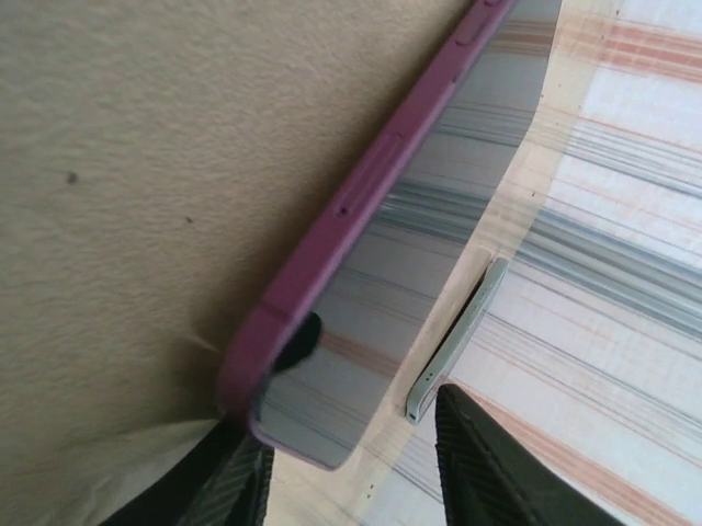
The point at (172, 396) is at a depth of 6.9 centimetres.
Of the point at (359, 181) and the point at (89, 352), the lower depth value goes to the point at (89, 352).
Comparing the point at (422, 507) with the point at (178, 396), the nearer to the camera is the point at (178, 396).
The point at (563, 146) appears at a camera distance of 44.9 centimetres.
